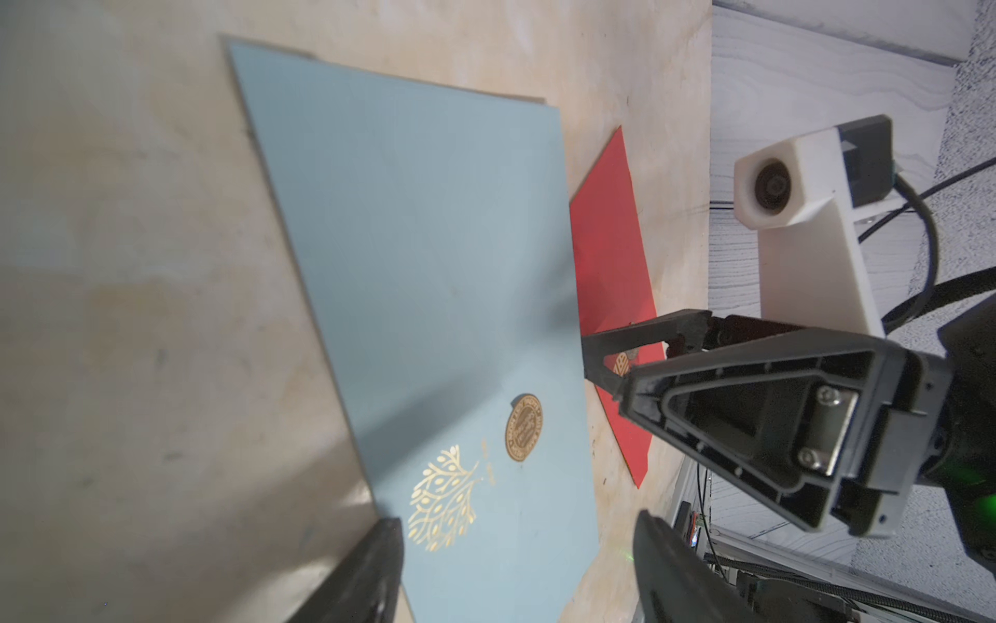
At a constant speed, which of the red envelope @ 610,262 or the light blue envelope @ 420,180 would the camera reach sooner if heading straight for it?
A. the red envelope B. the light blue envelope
B
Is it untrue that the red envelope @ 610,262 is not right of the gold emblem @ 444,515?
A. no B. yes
B
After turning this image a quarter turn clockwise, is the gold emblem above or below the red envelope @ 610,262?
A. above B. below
A
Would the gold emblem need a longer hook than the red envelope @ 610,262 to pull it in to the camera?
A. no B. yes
A
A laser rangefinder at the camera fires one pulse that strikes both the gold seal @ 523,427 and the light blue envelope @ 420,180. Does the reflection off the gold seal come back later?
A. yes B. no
A
